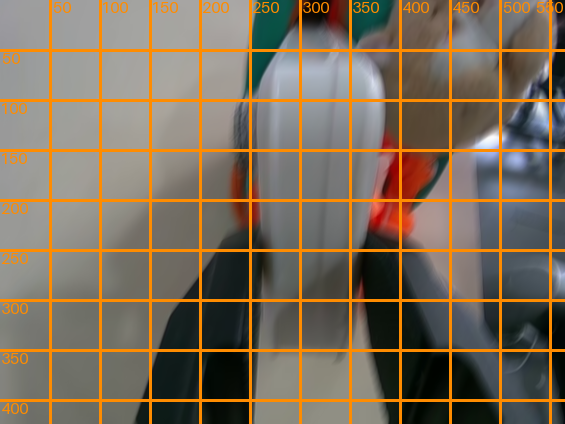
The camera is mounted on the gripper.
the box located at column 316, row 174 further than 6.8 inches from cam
Nope.
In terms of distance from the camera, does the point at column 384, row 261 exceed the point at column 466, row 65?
Nope.
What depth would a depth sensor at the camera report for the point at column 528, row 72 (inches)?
6 inches.
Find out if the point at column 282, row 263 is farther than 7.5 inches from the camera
Nope.
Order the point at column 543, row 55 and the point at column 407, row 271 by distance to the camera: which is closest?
The point at column 407, row 271.
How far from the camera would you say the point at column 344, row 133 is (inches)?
3 inches.
